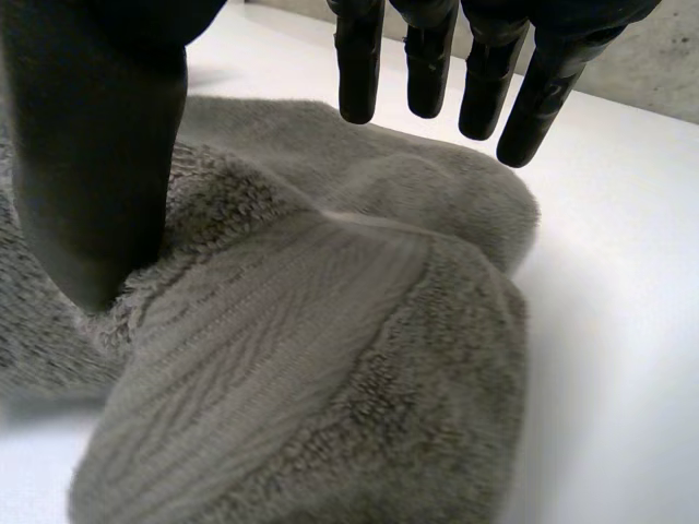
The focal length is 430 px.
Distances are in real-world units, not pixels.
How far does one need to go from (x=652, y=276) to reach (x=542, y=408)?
14.9 cm

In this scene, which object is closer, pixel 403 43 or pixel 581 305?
pixel 581 305

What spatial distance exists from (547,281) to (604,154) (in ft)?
0.694

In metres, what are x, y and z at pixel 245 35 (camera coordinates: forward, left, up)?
(0.582, 0.137, 0.304)

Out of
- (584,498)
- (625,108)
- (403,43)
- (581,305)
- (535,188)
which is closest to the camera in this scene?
(584,498)

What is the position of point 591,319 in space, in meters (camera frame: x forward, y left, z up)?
(0.273, -0.157, -0.039)

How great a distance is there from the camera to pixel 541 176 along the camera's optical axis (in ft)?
1.274

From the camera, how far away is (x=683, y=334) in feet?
0.880

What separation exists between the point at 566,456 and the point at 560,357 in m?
0.059

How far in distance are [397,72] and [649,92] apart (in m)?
0.302

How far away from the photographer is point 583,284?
0.294 metres

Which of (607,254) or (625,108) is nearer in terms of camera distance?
(607,254)

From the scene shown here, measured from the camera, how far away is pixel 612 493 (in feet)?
0.665

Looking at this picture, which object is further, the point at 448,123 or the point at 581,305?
the point at 448,123

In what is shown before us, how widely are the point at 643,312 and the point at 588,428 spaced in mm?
102

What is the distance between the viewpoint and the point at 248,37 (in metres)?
0.575

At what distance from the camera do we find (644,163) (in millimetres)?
415

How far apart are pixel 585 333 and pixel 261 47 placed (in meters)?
0.494

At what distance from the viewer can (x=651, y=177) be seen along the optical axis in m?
0.396

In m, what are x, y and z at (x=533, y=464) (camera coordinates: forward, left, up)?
(0.210, -0.092, -0.102)

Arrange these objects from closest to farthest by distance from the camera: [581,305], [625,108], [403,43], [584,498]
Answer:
[584,498] < [581,305] < [625,108] < [403,43]

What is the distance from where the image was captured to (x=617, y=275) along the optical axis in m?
0.301

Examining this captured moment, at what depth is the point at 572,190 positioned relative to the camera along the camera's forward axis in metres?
0.373
